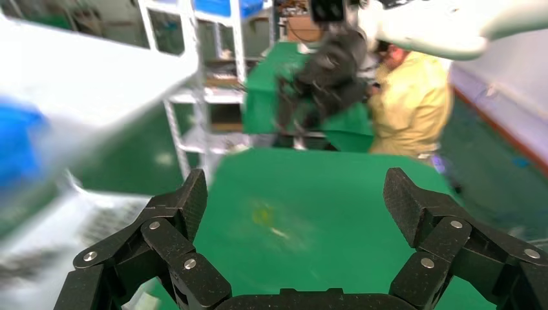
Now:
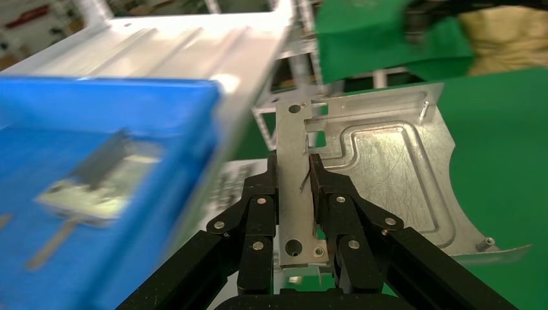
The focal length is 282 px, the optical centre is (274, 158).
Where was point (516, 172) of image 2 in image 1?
[394, 249]
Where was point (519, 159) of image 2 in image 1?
[397, 236]
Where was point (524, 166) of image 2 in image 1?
[400, 243]
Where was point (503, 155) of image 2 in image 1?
[386, 231]
